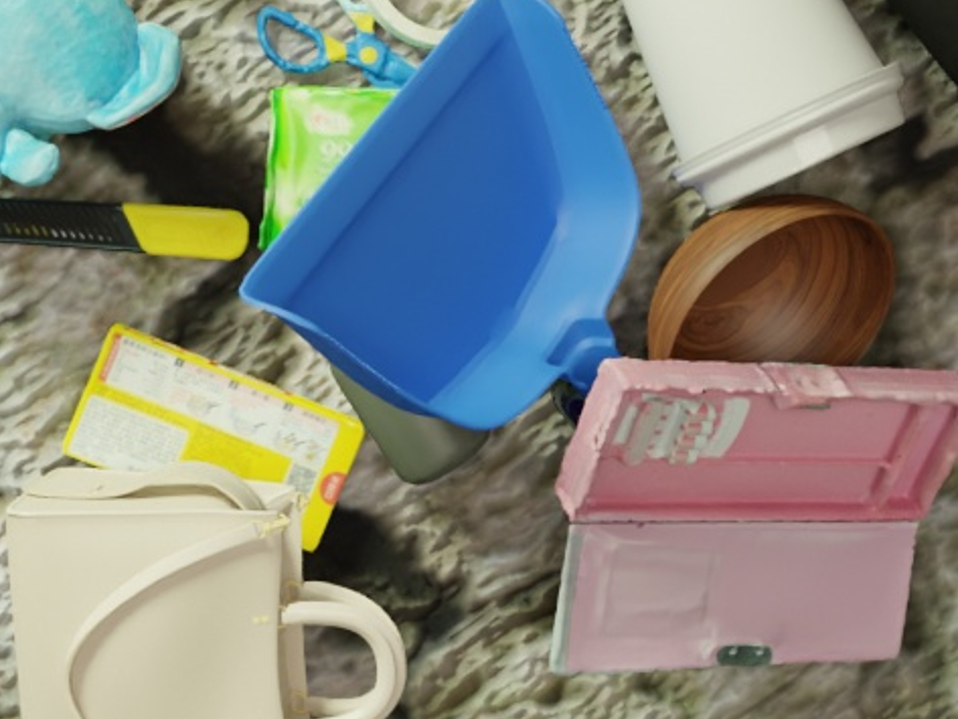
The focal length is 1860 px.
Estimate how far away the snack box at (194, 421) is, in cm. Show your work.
Endpoints: (83, 388), (341, 491)
Physical size ≈ 15.4 cm
Size in the image = √((341 - 83)² + (491 - 388)²) = 278 px
Distance = focal length × physical size / size in the image = 1860 × 15.4 / 278 = 103.0 cm
